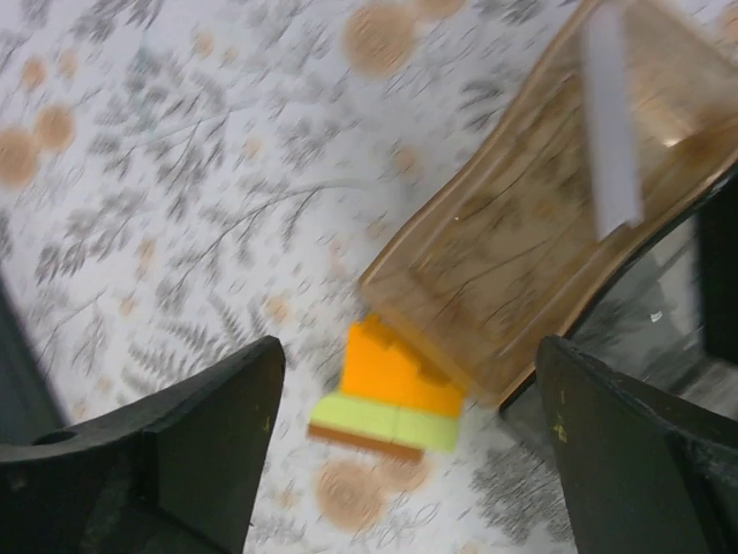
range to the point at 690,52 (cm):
18.4
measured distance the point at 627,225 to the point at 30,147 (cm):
36.7
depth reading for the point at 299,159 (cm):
28.9
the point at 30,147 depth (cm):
34.6
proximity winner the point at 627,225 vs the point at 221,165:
point at 627,225
